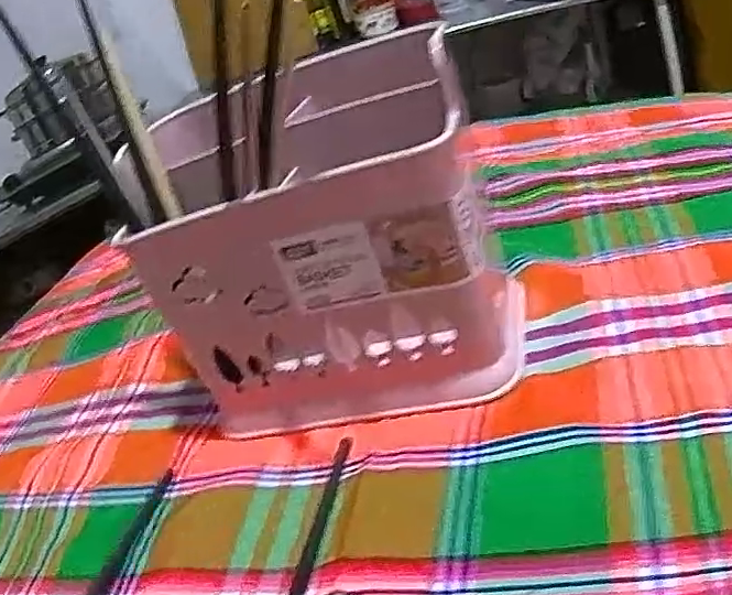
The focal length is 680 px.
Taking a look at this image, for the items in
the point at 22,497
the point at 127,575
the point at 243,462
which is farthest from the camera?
the point at 22,497

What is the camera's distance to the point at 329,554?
228 millimetres

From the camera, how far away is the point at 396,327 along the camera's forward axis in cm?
27.2

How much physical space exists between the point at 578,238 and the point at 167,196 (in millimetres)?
214

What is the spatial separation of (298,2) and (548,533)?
1.652 m

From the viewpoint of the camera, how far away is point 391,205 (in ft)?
0.792

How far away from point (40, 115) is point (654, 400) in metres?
1.525

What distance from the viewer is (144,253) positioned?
271 mm

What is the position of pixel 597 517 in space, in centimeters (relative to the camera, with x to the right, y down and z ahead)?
(7.5, 6.9, 20.1)

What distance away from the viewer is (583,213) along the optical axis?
1.257 ft

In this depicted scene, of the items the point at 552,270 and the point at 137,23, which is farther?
the point at 137,23

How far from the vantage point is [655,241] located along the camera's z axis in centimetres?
33.3

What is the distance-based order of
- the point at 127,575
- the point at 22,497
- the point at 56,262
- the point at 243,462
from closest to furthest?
the point at 127,575, the point at 243,462, the point at 22,497, the point at 56,262

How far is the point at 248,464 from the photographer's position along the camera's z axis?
0.290 metres

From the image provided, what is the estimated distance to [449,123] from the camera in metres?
0.241

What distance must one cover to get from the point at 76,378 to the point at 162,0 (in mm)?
1508

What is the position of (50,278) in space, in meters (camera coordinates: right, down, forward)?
(-0.773, -0.077, 1.551)

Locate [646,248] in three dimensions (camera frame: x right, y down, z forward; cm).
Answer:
(14.3, -3.0, 33.1)

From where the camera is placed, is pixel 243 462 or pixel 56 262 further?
pixel 56 262

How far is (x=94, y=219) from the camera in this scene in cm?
151.2

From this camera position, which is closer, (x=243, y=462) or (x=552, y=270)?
(x=243, y=462)

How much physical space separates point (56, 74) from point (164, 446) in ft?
4.446

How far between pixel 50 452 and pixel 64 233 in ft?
4.281
